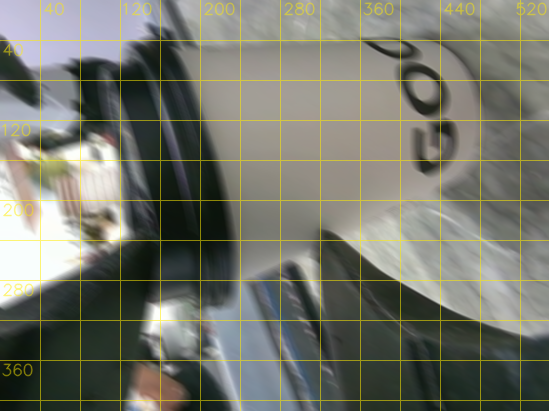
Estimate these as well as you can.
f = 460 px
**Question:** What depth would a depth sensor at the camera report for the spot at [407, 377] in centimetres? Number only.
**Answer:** 6.4

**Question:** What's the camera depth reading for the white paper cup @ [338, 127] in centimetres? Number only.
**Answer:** 13.5

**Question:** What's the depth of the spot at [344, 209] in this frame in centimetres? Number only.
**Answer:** 14.1

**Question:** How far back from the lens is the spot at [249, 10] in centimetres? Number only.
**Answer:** 34.1

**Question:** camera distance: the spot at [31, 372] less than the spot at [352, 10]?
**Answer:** yes

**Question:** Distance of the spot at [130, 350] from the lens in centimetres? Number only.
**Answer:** 11.7

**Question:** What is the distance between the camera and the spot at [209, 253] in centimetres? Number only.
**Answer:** 11.9

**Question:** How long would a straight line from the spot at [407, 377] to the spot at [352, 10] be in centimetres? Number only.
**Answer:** 19.5

